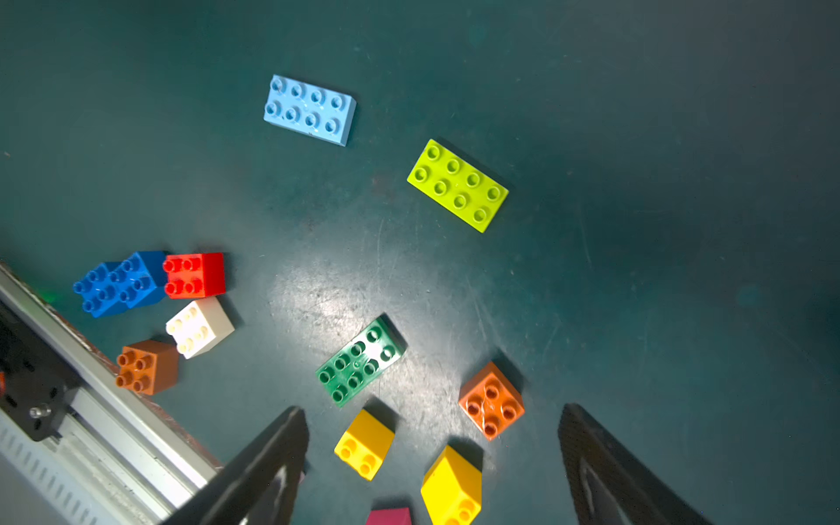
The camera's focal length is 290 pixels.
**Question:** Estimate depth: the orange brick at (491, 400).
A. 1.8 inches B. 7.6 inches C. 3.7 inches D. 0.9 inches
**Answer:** B.

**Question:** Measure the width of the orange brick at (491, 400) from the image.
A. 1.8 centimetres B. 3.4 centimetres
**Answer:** B.

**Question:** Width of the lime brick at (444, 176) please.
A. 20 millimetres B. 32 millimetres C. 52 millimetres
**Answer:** B.

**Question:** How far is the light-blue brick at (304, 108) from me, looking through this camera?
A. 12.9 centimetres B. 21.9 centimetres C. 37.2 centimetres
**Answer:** B.

